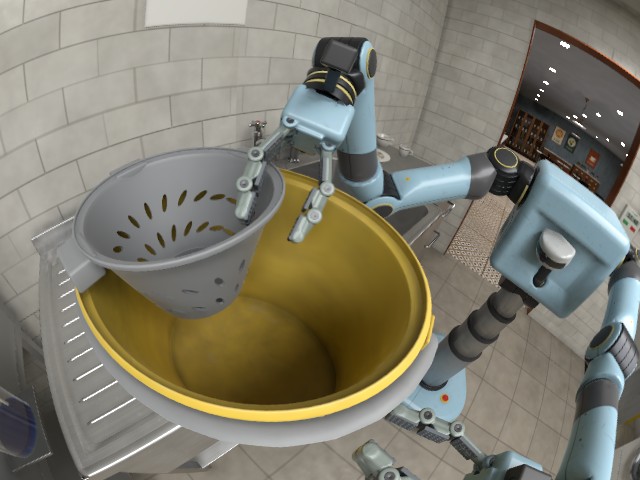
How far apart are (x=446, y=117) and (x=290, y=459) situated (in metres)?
2.339

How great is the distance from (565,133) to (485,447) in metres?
12.503

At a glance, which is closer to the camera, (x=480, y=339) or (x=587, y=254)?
(x=587, y=254)

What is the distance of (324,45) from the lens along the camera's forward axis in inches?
9.61

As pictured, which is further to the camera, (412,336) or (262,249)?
(262,249)

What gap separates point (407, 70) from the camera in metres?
1.294

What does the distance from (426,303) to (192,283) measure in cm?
18.2

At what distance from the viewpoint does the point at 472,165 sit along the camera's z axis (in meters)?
0.488

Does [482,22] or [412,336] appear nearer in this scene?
[412,336]

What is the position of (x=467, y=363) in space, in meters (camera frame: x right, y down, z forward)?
(0.560, 0.469, 0.780)

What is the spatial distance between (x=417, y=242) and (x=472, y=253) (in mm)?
1915

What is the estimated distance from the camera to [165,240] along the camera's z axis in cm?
30.8

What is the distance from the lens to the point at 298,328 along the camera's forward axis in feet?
1.428

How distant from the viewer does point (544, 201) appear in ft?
1.312

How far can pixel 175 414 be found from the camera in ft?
0.363

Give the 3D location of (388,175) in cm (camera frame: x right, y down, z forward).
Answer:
(14.9, -14.0, 53.0)

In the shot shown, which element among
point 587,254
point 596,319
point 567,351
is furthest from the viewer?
point 567,351

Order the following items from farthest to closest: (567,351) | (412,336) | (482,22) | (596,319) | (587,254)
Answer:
(567,351) → (596,319) → (482,22) → (587,254) → (412,336)

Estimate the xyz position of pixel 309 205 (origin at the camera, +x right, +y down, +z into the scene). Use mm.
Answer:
(-10, -34, 247)

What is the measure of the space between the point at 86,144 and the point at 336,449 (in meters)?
1.479

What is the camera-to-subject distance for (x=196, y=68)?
21.81 inches

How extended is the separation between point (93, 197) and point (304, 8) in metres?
0.909

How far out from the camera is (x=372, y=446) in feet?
0.427
